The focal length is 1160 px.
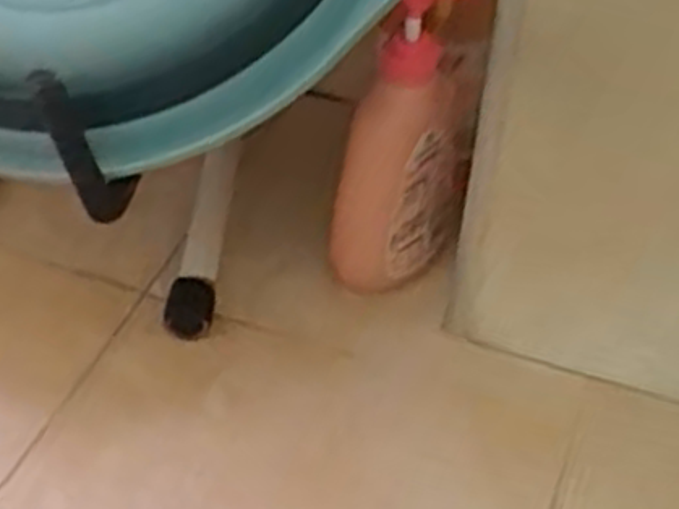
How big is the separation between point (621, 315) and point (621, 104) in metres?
0.142

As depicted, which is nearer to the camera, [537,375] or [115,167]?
[115,167]

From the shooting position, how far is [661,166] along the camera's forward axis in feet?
2.258

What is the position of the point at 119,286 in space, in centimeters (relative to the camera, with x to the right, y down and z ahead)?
(-15.2, 2.2, 79.8)

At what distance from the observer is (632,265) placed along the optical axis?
0.726 metres

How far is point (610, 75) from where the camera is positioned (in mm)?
660

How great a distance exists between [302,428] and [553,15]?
281mm

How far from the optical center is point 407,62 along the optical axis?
0.738 m

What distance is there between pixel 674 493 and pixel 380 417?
17.6cm

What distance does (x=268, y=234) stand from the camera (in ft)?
2.739

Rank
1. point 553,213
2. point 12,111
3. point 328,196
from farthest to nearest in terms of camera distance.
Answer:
point 328,196 > point 553,213 > point 12,111

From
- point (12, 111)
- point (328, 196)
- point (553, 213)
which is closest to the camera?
point (12, 111)

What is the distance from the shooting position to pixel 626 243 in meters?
0.722

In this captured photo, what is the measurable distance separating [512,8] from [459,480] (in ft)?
0.876

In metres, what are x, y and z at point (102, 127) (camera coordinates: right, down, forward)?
(-0.131, -0.070, 0.636)

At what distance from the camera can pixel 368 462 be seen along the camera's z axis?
0.678 metres

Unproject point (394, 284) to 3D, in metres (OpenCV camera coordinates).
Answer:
(0.038, 0.021, 0.797)

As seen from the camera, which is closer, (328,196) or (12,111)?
(12,111)

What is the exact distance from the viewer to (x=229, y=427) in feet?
2.308

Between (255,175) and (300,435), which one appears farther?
(255,175)

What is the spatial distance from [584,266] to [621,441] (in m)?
0.112

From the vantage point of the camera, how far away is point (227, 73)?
661mm

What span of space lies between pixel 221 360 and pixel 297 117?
25.8 centimetres
